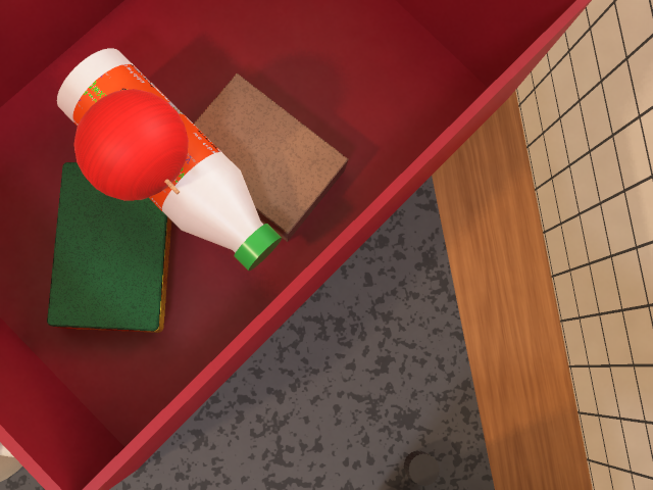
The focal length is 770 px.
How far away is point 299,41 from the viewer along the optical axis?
577mm

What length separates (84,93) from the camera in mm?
476

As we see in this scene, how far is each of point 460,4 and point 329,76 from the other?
0.110 meters

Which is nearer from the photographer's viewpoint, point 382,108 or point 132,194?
point 132,194

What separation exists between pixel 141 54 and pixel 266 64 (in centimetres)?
9.3

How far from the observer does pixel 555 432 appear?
546mm

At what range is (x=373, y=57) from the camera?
0.578m

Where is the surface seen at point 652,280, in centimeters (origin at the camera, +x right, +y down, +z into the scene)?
(32.3, 3.5, 76.0)

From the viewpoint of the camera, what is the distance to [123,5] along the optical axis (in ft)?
1.878

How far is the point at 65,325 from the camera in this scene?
50.4 cm

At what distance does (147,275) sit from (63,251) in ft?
0.190

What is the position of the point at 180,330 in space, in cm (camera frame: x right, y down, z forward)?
(-10.2, 6.0, 53.6)

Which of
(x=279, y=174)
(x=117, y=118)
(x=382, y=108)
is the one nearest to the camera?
(x=117, y=118)

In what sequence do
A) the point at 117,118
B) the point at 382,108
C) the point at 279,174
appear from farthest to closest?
the point at 382,108 > the point at 279,174 > the point at 117,118

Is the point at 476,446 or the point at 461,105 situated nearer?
the point at 476,446

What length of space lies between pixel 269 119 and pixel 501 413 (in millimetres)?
264

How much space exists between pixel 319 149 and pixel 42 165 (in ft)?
0.656

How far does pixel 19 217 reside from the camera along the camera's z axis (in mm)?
542

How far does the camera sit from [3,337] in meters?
0.494

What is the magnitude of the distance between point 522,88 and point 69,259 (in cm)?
71.8

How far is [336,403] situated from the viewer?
0.538 meters

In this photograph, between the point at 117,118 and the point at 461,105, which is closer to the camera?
the point at 117,118

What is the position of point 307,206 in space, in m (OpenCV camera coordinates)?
(-0.013, -0.026, 0.523)
